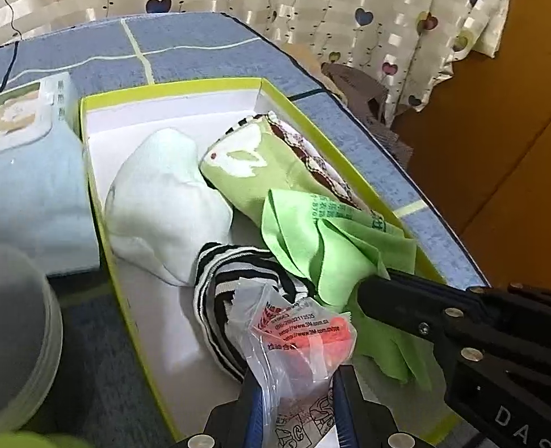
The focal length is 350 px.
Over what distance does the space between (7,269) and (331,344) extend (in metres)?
0.121

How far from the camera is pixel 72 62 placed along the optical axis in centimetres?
32.8

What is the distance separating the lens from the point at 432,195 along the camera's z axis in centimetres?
99.5

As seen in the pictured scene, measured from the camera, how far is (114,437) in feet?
0.383

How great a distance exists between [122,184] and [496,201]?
37.05 inches

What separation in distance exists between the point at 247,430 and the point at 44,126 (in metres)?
0.154

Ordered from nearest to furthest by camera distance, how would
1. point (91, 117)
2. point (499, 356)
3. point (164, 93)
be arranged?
point (499, 356) < point (91, 117) < point (164, 93)

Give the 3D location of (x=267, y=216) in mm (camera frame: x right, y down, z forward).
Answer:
(-3, -3, 153)

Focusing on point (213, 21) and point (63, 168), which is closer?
point (63, 168)

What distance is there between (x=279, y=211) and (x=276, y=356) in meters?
0.064

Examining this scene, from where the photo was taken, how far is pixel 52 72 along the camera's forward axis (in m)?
0.309

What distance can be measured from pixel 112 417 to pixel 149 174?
11.3cm

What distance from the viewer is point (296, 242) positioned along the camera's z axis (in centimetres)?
14.9

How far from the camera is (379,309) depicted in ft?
0.461

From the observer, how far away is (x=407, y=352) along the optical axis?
144mm

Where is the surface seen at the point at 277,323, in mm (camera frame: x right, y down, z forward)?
(1, 33, 113)

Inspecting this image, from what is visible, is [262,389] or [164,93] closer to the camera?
[262,389]

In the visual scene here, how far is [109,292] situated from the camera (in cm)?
16.2

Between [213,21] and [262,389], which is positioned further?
[213,21]

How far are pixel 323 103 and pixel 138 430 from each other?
0.307 metres

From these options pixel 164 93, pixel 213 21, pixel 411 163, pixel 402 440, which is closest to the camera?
pixel 402 440

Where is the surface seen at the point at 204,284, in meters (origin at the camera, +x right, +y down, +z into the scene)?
(-0.030, 0.025, 0.144)

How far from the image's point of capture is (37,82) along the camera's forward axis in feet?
0.576
